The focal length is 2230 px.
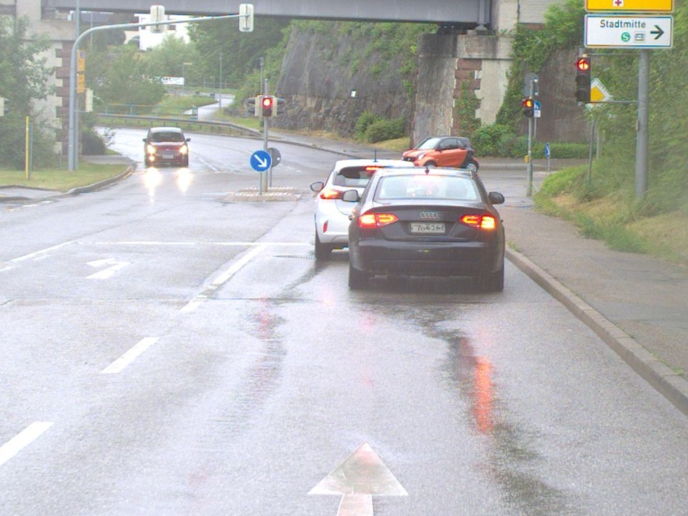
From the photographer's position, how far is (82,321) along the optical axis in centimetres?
2044

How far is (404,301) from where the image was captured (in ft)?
80.8

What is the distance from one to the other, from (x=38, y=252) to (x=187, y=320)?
1243 cm

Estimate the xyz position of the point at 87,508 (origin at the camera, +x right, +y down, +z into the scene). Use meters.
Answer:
(-1.13, 1.10, 9.91)

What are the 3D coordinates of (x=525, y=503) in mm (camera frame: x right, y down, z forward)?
(841, 1130, 10360)

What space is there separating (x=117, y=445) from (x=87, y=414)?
130 cm

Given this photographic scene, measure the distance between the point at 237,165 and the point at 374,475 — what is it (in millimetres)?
49372

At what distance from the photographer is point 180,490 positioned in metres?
10.5

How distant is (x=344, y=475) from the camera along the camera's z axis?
11.2 m

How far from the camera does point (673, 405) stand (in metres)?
14.3

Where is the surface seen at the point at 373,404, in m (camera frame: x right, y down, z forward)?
(0.19, 0.93, 14.24)

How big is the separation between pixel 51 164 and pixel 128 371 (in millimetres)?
60391

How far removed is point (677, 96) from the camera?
144ft

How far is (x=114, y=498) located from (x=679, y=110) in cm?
3407

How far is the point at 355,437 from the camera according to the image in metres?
12.5

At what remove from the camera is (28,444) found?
475 inches

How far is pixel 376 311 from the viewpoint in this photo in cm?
2189

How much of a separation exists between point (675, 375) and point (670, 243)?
60.6ft
